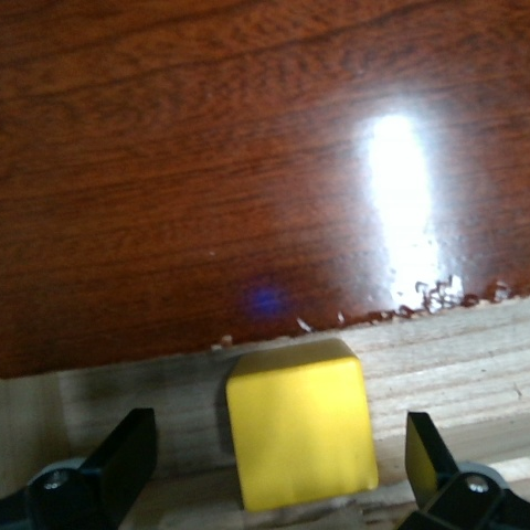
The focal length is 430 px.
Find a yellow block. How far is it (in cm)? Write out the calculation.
Location: (296, 398)
Edge pixels: (233, 435), (367, 412)
Span in the image = √((367 - 233)² + (435 - 412)²) = 136 px
Physical span ≈ 4.8 cm
Depth = focal length · physical span / span in the image = 430 · 4.8 / 136 = 15.2 cm
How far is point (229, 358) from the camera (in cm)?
19.8
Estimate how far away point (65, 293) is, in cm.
11.0
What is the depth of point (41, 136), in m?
0.111
